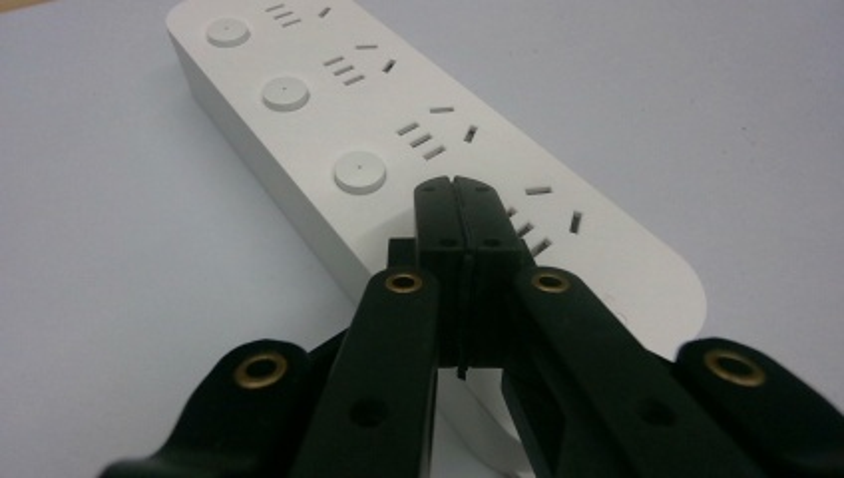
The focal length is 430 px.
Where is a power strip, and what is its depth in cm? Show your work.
Pixel: (329, 120)
Endpoints: (343, 287), (485, 105)
Size in the image = sqrt((485 - 343)^2 + (287 - 105)^2) = 231 px
True size: about 7.5 cm
Distance = focal length * true size / size in the image = 430 * 7.5 / 231 = 14.0 cm
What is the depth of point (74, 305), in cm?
12.9
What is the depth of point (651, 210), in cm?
16.2
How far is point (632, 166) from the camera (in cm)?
17.5
